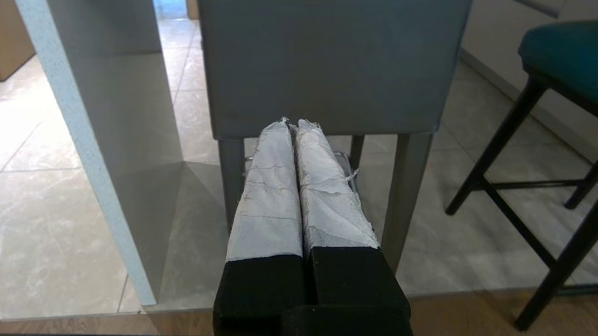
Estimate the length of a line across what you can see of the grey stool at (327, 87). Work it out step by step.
Physical size ≈ 40.2 cm
Edge pixels: (204, 56), (440, 117)
Size in the image = √((440 - 204)² + (117 - 56)²) = 244 px
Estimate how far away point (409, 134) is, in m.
0.64
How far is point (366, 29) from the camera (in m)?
0.52
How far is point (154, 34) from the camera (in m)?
1.03
